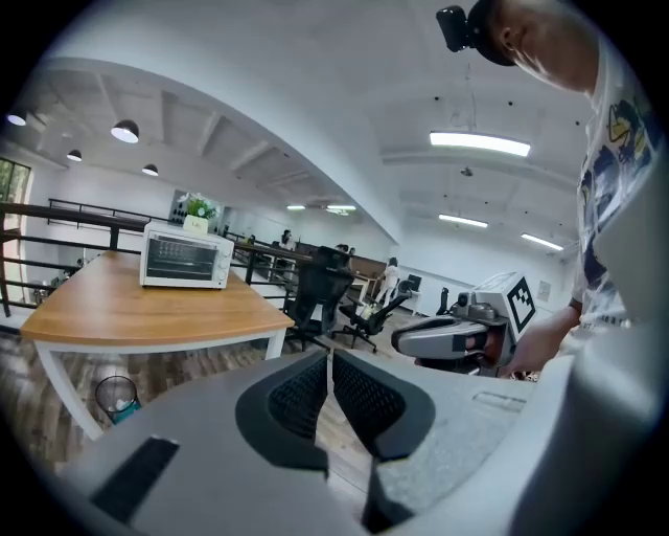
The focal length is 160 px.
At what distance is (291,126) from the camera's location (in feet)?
4.62

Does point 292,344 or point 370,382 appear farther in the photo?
point 292,344

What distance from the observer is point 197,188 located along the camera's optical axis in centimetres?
389.7

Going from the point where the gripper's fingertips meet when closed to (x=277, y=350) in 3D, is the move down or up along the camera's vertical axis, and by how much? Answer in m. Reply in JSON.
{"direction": "down", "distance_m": 0.346}

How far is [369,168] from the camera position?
108.68 inches

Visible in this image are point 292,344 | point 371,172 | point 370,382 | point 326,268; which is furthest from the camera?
point 371,172

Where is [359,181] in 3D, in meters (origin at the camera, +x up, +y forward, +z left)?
(1.584, 2.640, -0.455)

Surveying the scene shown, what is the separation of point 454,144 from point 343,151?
62.52 inches

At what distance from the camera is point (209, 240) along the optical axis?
2.040 feet

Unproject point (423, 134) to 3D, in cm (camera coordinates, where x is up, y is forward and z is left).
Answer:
(224.1, 194.7, -149.9)

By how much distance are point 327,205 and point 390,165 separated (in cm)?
283.8

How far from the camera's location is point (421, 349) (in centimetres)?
14.1

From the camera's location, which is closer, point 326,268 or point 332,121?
point 326,268

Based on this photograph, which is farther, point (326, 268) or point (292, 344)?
point (292, 344)

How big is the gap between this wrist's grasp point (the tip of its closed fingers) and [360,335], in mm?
2353

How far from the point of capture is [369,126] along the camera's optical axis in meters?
2.25

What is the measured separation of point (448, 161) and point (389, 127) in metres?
1.27

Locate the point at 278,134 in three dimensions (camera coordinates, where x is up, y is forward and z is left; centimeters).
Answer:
(143.7, 133.7, 59.4)

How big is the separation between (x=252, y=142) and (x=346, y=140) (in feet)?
8.65

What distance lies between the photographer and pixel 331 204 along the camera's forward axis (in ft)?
17.72

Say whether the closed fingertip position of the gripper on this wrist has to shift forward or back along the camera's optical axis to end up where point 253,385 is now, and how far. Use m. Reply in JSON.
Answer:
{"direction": "back", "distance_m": 0.054}

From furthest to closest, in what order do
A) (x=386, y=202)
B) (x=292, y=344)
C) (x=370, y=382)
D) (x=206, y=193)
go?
(x=206, y=193), (x=386, y=202), (x=292, y=344), (x=370, y=382)

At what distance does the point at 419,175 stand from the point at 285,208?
4.54 m

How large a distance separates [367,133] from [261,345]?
3.69 m

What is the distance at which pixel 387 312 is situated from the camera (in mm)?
1808

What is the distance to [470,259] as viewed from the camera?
3854mm

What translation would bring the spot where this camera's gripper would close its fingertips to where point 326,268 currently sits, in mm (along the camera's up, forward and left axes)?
(53, 1197, 70)
